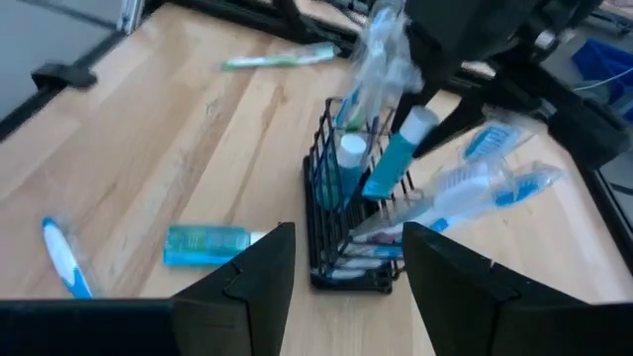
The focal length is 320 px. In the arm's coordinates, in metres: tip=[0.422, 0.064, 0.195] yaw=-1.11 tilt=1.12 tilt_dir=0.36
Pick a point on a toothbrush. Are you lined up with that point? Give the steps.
Toothbrush: pixel (64, 262)
Where the gripper would land if lowered vertically: below the image
Gap right in the image ≈ -0.178 m
Gap up in the image ≈ 0.060 m
Image right, in the arm's axes = (cos(yaw), sin(yaw)) = (cos(-1.11), sin(-1.11)) = (0.445, -0.896)
Image up, in the arm's axes = (-sin(yaw), cos(yaw)) = (0.896, 0.445)
Move = gap right * image right + gap up * image up = -0.178 * (0.445, -0.896) + 0.060 * (0.896, 0.445) = (-0.025, 0.186) m
Target = tip + move = (0.422, 0.064) + (-0.025, 0.186) = (0.397, 0.250) m
Distance to move = sqrt((-0.025)^2 + 0.186^2) = 0.188 m
Lined up (within 0.02 m)? 0.188 >= 0.02, so no
